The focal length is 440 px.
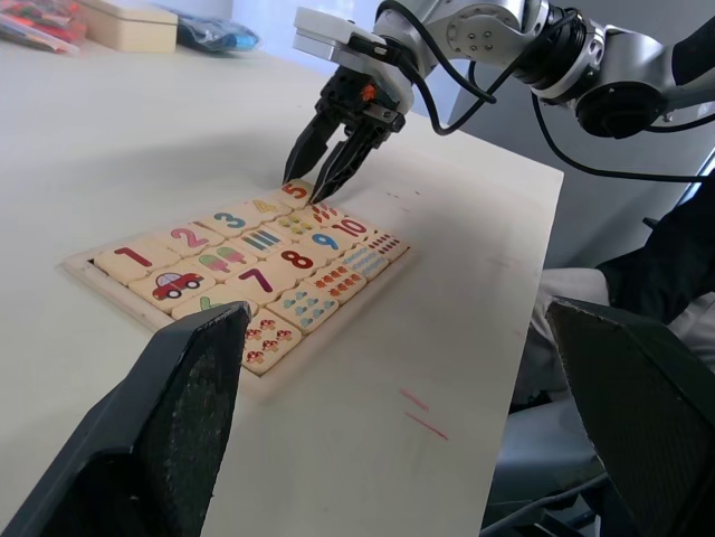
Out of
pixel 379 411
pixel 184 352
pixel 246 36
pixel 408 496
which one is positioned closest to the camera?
pixel 184 352

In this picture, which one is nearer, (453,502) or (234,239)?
(453,502)

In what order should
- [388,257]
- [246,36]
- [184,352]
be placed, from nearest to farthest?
[184,352] < [388,257] < [246,36]

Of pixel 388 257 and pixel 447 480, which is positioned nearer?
pixel 447 480

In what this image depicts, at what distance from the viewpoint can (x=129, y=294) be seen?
207mm

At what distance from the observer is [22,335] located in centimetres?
17.4

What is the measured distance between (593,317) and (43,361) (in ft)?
0.611

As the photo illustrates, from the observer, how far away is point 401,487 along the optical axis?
0.553ft

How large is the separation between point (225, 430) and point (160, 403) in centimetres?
3.2

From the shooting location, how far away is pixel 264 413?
7.00 inches

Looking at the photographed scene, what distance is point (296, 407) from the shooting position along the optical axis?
0.185m

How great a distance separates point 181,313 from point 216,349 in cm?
13.7

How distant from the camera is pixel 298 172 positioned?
1.254 ft

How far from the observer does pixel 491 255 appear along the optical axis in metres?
0.380

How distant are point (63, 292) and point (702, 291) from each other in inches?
38.42

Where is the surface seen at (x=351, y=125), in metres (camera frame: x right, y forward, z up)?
(-0.003, 0.358, 0.116)

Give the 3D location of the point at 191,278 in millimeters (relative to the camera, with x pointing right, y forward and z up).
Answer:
(-85, 229, -5)

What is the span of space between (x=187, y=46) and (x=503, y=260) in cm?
66.4

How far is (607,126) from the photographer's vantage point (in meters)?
0.369

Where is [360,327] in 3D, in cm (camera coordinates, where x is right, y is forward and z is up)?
(0.3, 24.4, -3.2)

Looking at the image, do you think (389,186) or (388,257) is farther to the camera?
(389,186)

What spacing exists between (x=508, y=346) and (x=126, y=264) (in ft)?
0.734

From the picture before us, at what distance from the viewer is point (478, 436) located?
0.202 meters
